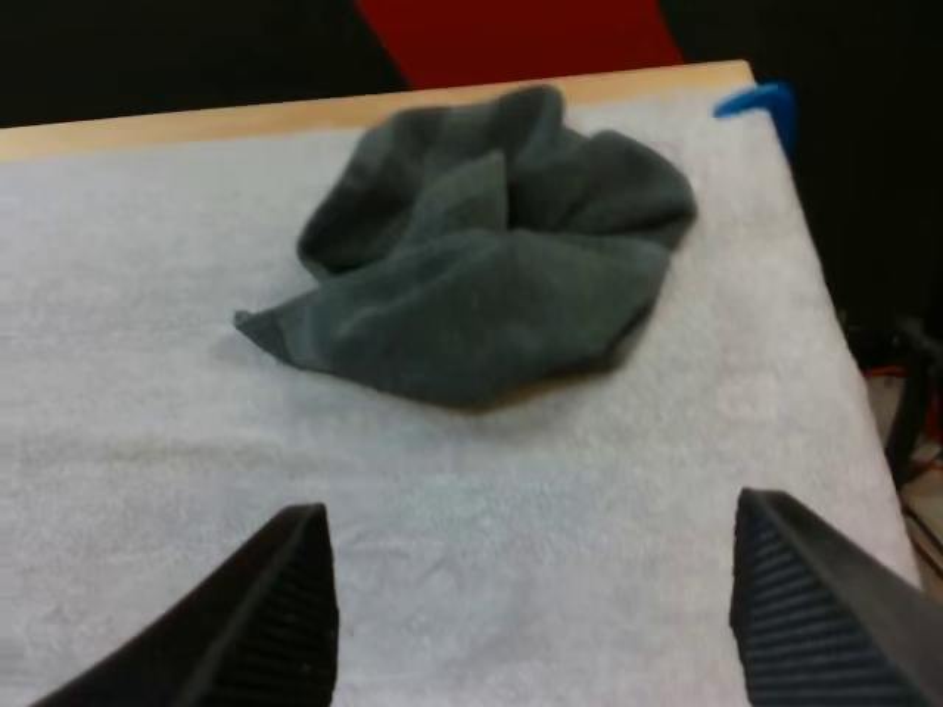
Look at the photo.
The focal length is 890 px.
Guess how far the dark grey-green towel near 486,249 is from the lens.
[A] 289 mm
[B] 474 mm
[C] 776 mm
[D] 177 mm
[B]
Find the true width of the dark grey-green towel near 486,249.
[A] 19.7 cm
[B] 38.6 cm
[A]
